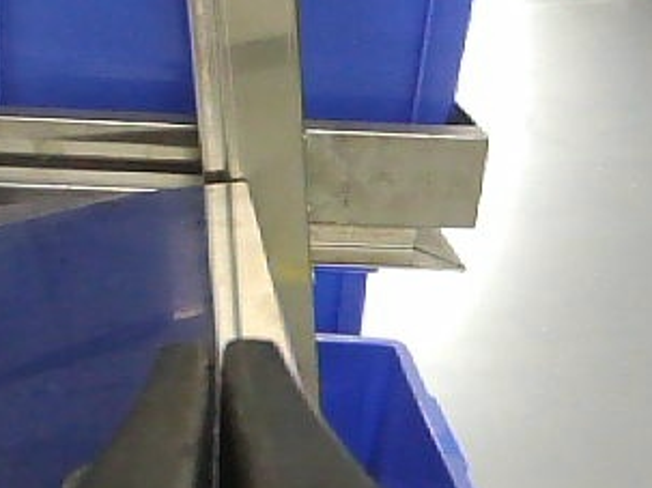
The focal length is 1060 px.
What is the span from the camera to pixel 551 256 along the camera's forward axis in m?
2.329

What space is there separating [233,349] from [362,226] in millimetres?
642

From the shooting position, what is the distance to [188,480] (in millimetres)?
92

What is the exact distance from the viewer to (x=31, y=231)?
590mm

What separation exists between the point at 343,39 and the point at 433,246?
0.539 ft

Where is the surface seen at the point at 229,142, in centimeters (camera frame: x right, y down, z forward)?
(-5.8, -6.1, 63.9)

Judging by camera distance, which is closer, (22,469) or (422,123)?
(22,469)

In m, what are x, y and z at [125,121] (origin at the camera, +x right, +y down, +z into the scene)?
(-0.129, -0.079, 0.678)

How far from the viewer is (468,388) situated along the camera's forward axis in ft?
6.212

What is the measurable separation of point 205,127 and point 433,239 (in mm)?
216

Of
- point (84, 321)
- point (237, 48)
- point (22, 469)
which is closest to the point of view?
point (22, 469)

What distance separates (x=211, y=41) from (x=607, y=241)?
1.910 m

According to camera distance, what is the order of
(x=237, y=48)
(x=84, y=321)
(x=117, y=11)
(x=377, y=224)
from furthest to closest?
(x=377, y=224)
(x=117, y=11)
(x=237, y=48)
(x=84, y=321)

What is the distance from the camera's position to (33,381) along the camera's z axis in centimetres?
45.0

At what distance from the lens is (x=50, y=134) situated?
0.670 metres

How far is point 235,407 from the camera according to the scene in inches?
4.21

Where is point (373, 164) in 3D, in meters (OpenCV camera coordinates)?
(0.031, -0.053, 0.713)

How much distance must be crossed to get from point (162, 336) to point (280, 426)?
0.387 meters

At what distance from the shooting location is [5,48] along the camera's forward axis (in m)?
0.687

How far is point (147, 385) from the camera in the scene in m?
0.116

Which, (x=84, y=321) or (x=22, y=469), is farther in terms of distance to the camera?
(x=84, y=321)

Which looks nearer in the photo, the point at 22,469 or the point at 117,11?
the point at 22,469

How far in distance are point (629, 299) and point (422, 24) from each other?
5.073ft
